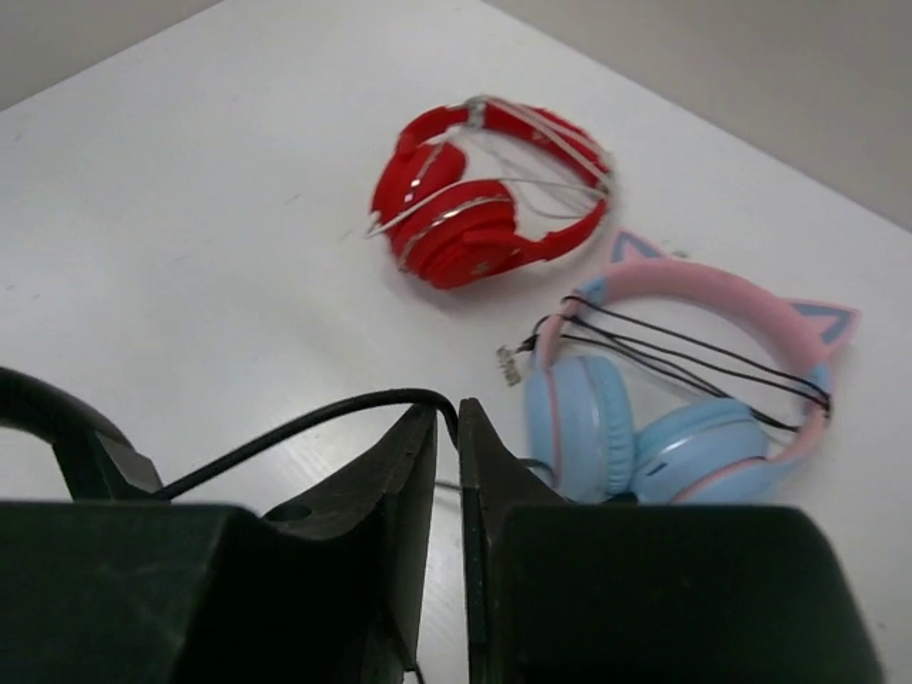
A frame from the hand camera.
the headband at (805, 331) left/right of gripper ... Right
forward reach from the jaw tips to the headband at (805, 331) ... 0.153 m
